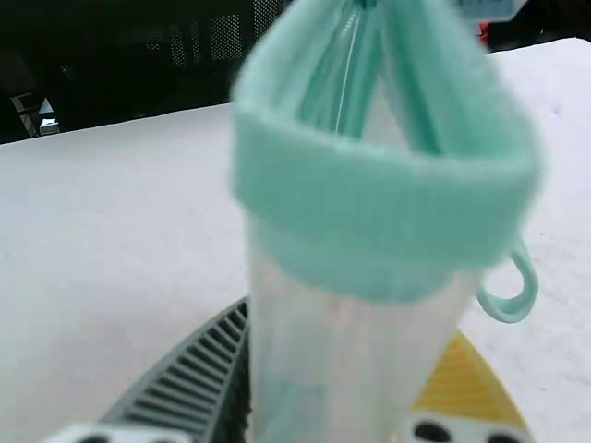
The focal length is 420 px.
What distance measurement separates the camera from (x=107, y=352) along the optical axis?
0.261m

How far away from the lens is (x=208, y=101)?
24.32 inches

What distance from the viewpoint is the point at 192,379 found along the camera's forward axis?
9.1cm

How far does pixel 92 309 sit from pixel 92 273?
0.033 meters

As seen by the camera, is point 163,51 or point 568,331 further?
point 163,51

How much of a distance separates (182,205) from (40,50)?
318 mm

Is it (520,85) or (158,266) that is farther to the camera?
(520,85)

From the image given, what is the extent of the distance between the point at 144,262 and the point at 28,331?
8.4 centimetres

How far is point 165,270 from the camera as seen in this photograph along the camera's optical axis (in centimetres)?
30.8

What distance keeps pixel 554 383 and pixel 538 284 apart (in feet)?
0.246

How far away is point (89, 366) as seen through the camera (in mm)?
254

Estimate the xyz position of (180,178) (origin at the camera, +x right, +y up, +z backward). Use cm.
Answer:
(-10.6, 3.9, -38.5)

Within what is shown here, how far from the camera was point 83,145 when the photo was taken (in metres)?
0.416

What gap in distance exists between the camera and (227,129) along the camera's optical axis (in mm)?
441

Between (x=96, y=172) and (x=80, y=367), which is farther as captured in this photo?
(x=96, y=172)

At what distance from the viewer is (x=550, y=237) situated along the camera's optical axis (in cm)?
33.0

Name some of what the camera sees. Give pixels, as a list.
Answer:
- pouch (379,184)

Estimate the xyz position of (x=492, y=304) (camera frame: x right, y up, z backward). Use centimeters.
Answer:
(13.3, -5.6, -28.2)
